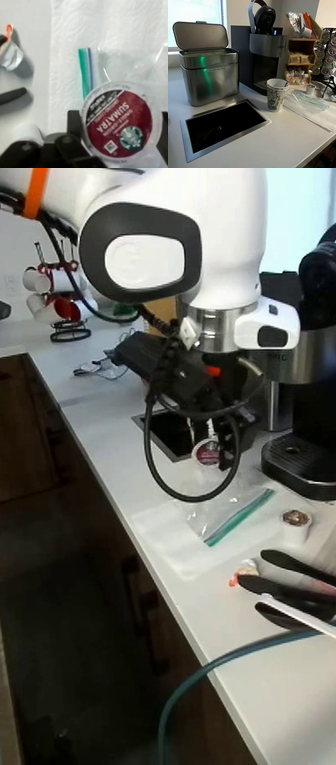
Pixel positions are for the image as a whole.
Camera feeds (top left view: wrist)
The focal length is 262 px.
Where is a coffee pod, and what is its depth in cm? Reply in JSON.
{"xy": [119, 123], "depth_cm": 15.1}
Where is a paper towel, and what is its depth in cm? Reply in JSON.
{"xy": [74, 13], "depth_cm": 30.6}
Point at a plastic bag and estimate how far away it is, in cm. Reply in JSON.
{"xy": [146, 67], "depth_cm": 35.3}
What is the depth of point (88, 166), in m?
0.098
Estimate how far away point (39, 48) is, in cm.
31.7
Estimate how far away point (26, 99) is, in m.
0.342
